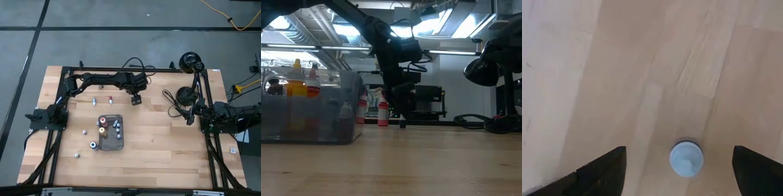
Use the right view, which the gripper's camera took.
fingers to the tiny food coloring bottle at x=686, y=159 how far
around 0.4 cm

